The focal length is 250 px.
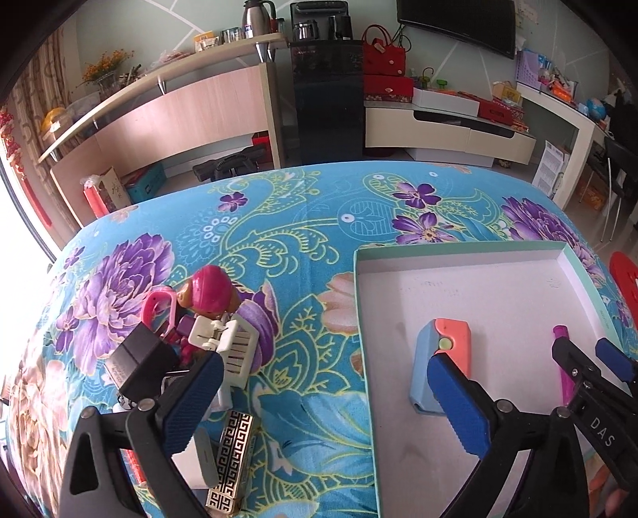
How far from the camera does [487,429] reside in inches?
2.16

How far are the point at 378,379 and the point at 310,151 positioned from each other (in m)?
1.193

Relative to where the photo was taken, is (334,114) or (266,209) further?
(334,114)

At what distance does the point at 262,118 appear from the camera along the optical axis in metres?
1.071

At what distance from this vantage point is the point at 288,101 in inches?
42.94

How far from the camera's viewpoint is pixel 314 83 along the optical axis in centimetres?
82.5

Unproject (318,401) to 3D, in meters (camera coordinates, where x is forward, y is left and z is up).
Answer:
(0.157, 0.003, -0.084)

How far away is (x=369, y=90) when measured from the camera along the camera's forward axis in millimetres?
1014

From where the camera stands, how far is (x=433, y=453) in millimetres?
123

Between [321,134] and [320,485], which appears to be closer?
[320,485]

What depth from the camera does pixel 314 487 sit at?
0.382 feet

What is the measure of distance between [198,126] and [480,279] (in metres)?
1.456

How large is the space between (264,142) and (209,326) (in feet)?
4.392

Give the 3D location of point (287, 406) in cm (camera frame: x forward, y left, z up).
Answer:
(15.6, 2.6, -8.9)

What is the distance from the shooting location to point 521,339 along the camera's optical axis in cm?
16.3

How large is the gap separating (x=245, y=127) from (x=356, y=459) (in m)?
1.435

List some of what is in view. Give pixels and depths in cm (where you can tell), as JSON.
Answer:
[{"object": "block", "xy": [426, 358]}, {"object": "glossy floral cloth", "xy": [280, 222], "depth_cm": 27.1}]

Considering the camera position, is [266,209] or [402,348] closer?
[402,348]
